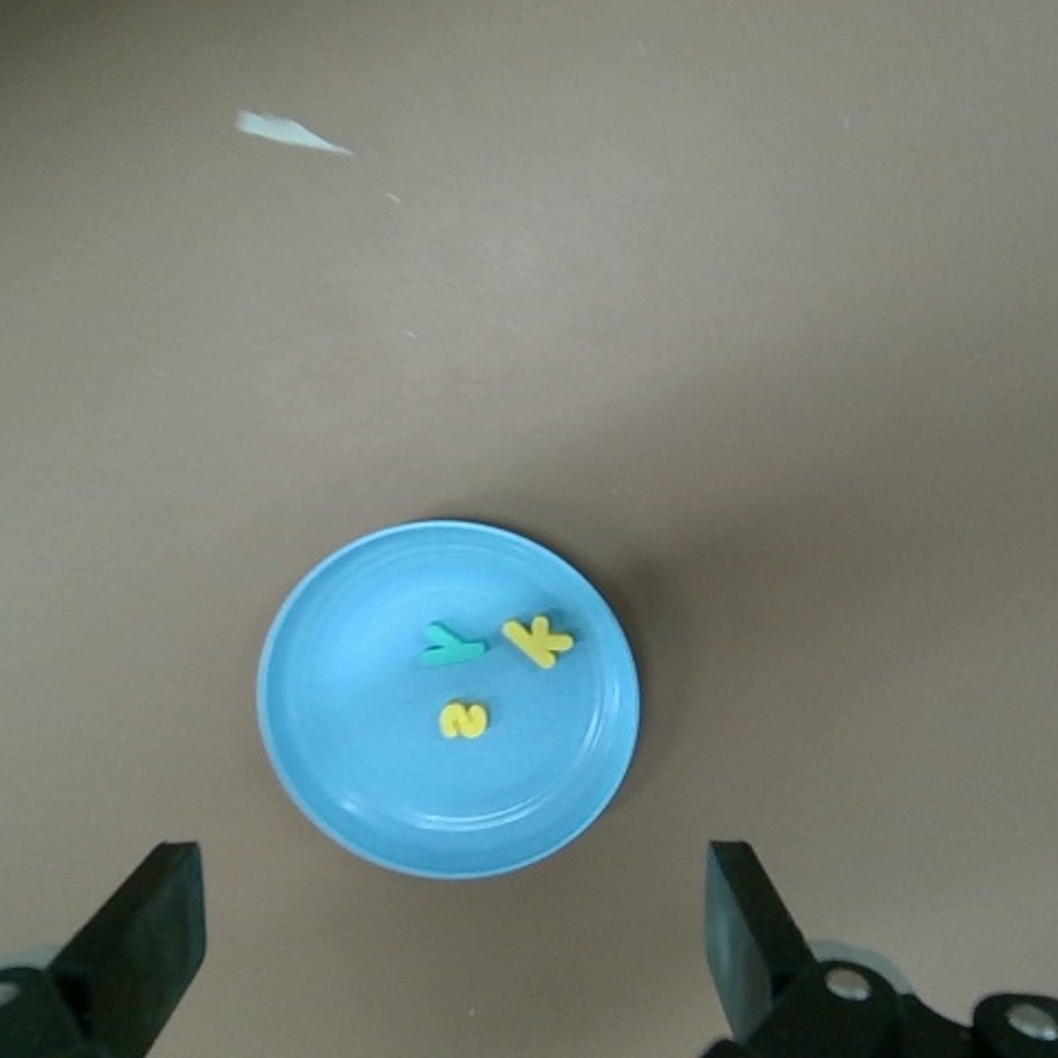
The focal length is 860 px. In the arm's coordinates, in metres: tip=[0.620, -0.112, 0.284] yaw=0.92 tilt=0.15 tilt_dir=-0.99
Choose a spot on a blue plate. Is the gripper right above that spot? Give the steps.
Blue plate: pixel (351, 748)
Going straight down, the gripper lands at: (516, 544)
Offset right in the picture ≈ -0.091 m
Offset up in the picture ≈ -0.116 m
Picture right, in the arm's axes = (cos(yaw), sin(yaw)) = (cos(0.92), sin(0.92)) = (0.606, 0.796)
Picture up, in the arm's axes = (-sin(yaw), cos(yaw)) = (-0.796, 0.606)
Move = offset right · picture right + offset up · picture up = -0.091 · (0.606, 0.796) + (-0.116) · (-0.796, 0.606) = (0.037, -0.143) m
New position = tip + move = (0.620, -0.112) + (0.037, -0.143) = (0.657, -0.255) m
Length of the move = √(0.037² + (-0.143)²) = 0.148 m
Lined up (within 0.02 m)? 0.148 ≥ 0.02, so no
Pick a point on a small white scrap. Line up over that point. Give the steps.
Small white scrap: pixel (296, 135)
Going straight down, the gripper lands at: (516, 544)
Offset right in the picture ≈ -0.104 m
Offset up in the picture ≈ 0.197 m
Picture right, in the arm's axes = (cos(yaw), sin(yaw)) = (cos(0.92), sin(0.92)) = (0.606, 0.796)
Picture up, in the arm's axes = (-sin(yaw), cos(yaw)) = (-0.796, 0.606)
Move = offset right · picture right + offset up · picture up = -0.104 · (0.606, 0.796) + 0.197 · (-0.796, 0.606) = (-0.220, 0.037) m
New position = tip + move = (0.620, -0.112) + (-0.220, 0.037) = (0.400, -0.075) m
Length of the move = √((-0.220)² + 0.037²) = 0.223 m
Already lined up (within 0.02 m)? 0.223 ≥ 0.02, so no
